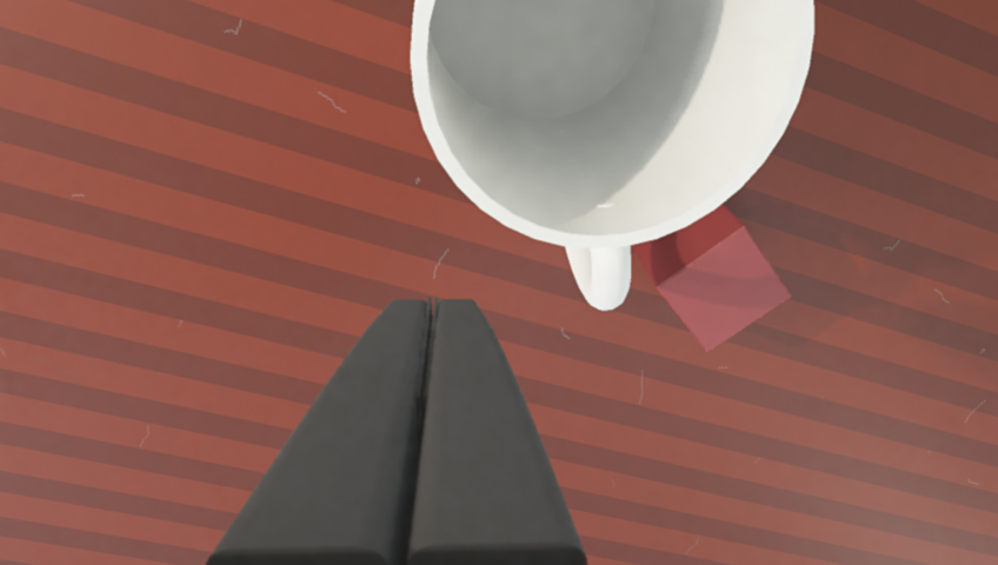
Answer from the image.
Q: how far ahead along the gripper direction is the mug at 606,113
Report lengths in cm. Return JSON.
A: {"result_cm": 10.8}
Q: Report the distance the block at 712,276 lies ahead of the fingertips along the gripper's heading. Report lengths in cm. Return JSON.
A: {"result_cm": 9.4}
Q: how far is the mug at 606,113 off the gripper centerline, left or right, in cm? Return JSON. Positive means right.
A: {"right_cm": 5.0}
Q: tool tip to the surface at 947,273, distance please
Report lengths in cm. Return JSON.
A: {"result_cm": 25.1}
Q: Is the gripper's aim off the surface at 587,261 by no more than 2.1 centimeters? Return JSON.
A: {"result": false}
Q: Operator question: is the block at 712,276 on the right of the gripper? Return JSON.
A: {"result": true}
